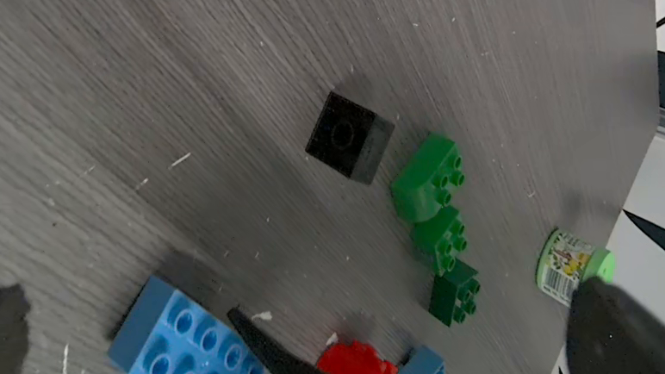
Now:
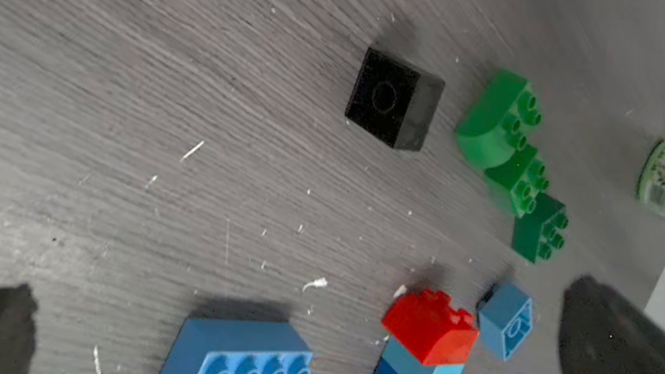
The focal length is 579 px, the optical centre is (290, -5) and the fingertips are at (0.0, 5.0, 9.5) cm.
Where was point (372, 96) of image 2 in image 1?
[332, 133]
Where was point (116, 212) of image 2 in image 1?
[109, 207]
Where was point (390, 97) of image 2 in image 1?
[348, 135]
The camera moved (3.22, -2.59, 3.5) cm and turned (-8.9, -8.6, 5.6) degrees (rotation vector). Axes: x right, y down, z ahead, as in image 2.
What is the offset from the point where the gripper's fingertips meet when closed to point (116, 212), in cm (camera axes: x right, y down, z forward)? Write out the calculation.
In image 1: (109, 207)
Lens distortion: small
Corrected for the turn = (109, 207) rotated by (8.9, 8.6, -5.6) degrees = (222, 116)
Disparity in x = 222 − 116 = 106 px
Pixels from centre = 222 − 290 = -68 px
Depth = (focal length × move right − pixels from centre × move ahead) / disparity = (579 × 3.22 − (-68) × 3.5) / 106 = (1864.38 − (-238)) / 106 = 2102.38 / 106 = 19.8 cm
Right of the camera ≈ -6.0 cm
Down from the camera ≈ 7.0 cm
From the fingertips = (right, down, depth) − fingertips = (-6.0, 7.0, 19.8) − (0.0, 5.0, 9.5) = (-6.0, 2.0, 10.3) cm
Between the fingers? no
